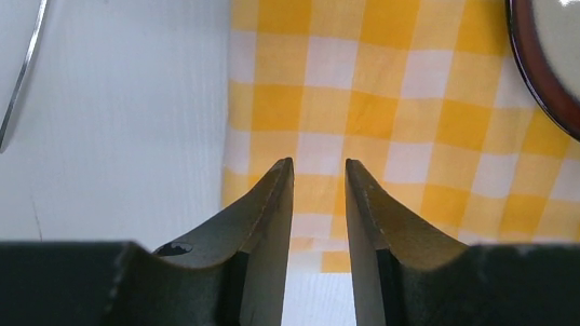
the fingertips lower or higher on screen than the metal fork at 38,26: Lower
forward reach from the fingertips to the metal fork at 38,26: 3.4 in
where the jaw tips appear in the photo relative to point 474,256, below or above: Above
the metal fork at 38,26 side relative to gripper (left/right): Left
